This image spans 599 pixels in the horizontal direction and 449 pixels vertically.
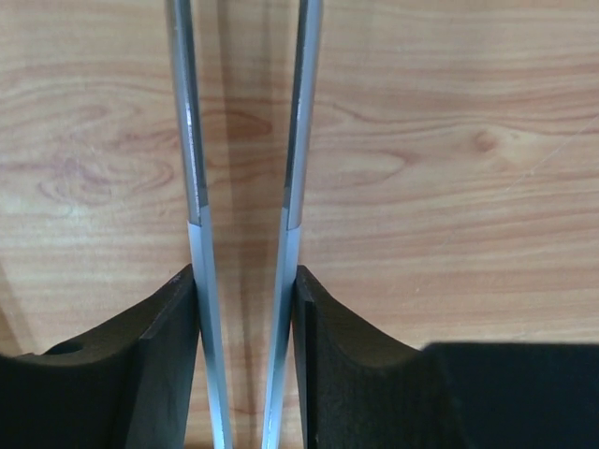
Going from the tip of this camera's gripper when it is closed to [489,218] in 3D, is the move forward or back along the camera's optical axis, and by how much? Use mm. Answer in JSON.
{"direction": "forward", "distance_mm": 21}

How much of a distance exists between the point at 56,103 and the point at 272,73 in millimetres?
71

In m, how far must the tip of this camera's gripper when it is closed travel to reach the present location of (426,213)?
0.074

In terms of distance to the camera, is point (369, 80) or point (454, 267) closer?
point (369, 80)

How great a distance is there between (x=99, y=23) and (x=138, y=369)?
106 mm

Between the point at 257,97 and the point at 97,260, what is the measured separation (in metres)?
0.084

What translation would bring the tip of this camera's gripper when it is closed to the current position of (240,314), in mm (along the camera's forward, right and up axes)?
(15, -5, -18)

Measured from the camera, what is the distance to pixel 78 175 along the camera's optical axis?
0.432 feet

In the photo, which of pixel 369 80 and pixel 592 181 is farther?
pixel 592 181

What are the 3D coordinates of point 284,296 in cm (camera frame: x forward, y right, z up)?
(14.0, -0.6, -2.5)

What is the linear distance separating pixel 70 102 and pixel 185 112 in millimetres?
38

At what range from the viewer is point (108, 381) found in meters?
0.055

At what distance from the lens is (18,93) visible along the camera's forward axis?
4.69 inches

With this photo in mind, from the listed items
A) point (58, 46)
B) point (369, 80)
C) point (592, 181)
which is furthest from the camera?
point (592, 181)

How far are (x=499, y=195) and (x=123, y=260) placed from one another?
0.486ft

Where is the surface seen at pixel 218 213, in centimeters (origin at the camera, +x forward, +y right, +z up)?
(14.6, -3.0, 0.4)

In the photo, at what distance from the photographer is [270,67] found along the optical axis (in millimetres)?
132

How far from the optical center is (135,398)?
6.6cm

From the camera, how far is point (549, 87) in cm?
15.3

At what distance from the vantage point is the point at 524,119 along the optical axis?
156mm

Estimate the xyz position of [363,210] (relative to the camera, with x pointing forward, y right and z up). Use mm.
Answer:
(157, 24, 5)

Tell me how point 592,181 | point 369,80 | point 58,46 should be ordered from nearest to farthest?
point 58,46
point 369,80
point 592,181

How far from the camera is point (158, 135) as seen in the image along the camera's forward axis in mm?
132

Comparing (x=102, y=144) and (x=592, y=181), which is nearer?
(x=102, y=144)

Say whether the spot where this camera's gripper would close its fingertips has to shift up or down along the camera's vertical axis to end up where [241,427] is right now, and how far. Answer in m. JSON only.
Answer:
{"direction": "down", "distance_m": 0.076}

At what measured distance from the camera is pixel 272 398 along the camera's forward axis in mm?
163

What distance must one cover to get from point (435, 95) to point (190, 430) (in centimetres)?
17.5
